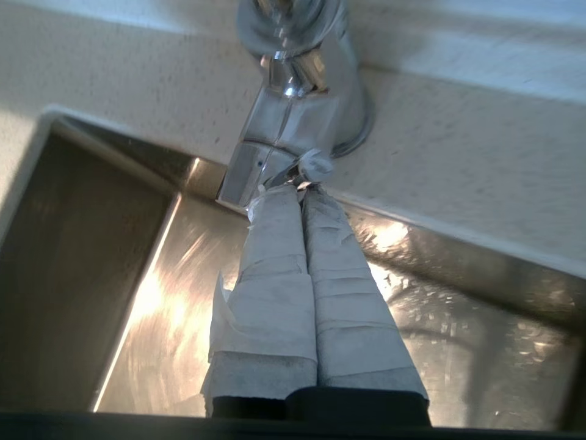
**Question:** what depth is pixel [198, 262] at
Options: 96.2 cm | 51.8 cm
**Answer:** 51.8 cm

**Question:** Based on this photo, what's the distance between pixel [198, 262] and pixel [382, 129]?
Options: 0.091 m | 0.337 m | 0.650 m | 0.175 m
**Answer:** 0.337 m

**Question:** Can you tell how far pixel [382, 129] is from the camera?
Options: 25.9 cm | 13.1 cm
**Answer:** 25.9 cm

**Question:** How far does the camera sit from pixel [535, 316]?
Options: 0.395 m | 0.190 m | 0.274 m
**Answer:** 0.395 m

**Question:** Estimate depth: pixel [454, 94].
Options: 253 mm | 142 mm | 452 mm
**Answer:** 253 mm

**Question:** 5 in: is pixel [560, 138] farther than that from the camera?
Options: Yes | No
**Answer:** Yes

